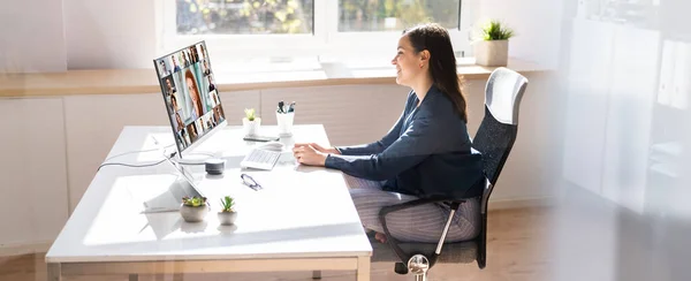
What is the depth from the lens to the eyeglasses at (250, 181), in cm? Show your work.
Edges: (240, 175), (262, 189)
Actual span parallel to the image plane ~ 6.1 cm
Span in the image = sqrt((262 - 240)**2 + (189 - 175)**2) = 26 px
Focal length ~ 920 px
Depth = focal length * actual span / span in the image = 920 * 6.1 / 26 = 215.8 cm
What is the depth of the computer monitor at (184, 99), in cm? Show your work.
Edges: (178, 49), (202, 140)
Actual span parallel to the image plane ~ 23.5 cm
Span in the image = sqrt((202 - 178)**2 + (140 - 49)**2) = 94 px
Depth = focal length * actual span / span in the image = 920 * 23.5 / 94 = 230.0 cm
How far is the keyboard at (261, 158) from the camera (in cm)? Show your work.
Edges: (240, 166), (281, 152)
Actual span parallel to the image plane ~ 11.2 cm
Span in the image = sqrt((281 - 240)**2 + (166 - 152)**2) = 43 px
Depth = focal length * actual span / span in the image = 920 * 11.2 / 43 = 239.6 cm
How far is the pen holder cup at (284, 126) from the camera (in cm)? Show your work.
Edges: (285, 112), (285, 137)
Actual span parallel to the image plane ~ 7.3 cm
Span in the image = 137 - 112 = 25 px
Depth = focal length * actual span / span in the image = 920 * 7.3 / 25 = 268.6 cm
